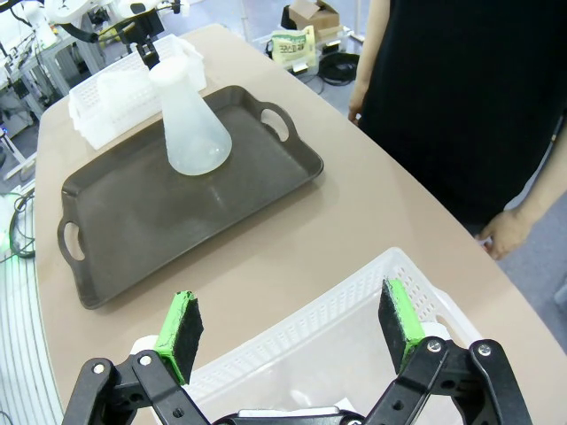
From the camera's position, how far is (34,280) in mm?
583

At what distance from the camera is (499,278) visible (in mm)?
339

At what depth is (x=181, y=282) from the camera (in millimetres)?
392

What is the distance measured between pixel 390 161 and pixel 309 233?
0.565 feet

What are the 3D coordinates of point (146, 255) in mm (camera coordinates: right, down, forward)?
(-190, 50, 414)

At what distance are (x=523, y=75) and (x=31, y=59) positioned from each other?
8.750 ft

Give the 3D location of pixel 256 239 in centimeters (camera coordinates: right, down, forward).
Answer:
(-3.6, 2.6, 41.5)

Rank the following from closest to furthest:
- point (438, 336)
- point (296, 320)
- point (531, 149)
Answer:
point (438, 336) < point (296, 320) < point (531, 149)

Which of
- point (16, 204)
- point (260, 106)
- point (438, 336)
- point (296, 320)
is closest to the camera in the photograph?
point (438, 336)

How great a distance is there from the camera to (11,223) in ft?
2.14

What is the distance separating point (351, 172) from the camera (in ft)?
1.50

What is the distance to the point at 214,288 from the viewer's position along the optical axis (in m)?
0.38

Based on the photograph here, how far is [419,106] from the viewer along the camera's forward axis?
46.2 cm

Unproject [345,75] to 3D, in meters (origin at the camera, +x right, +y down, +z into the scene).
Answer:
(0.408, -0.954, 1.969)

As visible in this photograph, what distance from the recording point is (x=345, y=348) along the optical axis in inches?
12.86

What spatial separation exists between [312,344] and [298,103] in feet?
1.35

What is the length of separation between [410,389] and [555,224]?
1.82 meters

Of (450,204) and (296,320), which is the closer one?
(296,320)

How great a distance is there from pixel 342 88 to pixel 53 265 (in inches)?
75.07

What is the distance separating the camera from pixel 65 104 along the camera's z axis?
0.71 meters

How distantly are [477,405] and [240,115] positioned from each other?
546mm

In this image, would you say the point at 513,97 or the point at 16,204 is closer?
the point at 513,97

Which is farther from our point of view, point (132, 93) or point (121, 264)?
point (132, 93)
